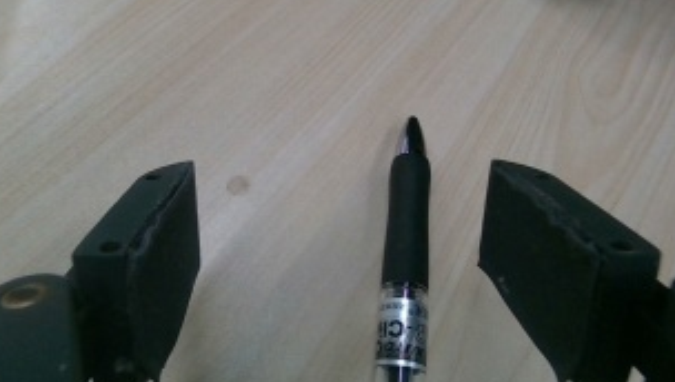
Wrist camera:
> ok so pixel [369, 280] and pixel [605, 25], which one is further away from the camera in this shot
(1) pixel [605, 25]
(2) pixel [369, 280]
(1) pixel [605, 25]
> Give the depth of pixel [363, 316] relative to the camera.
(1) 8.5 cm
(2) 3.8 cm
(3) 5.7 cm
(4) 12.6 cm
(4) 12.6 cm
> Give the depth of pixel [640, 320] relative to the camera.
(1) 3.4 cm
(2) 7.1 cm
(2) 7.1 cm
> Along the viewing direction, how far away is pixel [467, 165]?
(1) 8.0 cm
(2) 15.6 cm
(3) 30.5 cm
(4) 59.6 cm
(2) 15.6 cm
